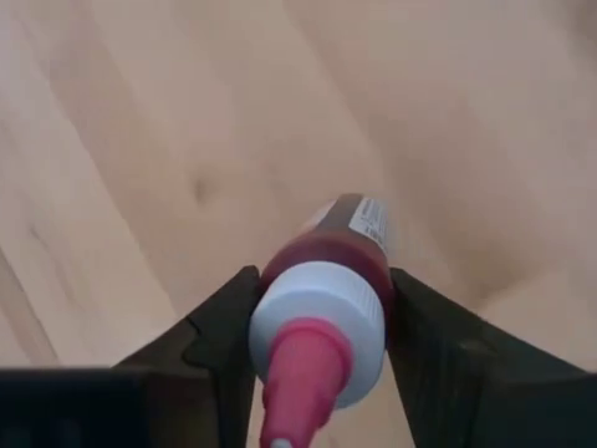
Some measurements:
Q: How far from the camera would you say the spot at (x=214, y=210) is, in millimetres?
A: Around 210 mm.
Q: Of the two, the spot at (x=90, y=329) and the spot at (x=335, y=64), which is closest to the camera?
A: The spot at (x=335, y=64).
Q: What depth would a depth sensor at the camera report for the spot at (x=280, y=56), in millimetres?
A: Around 196 mm.
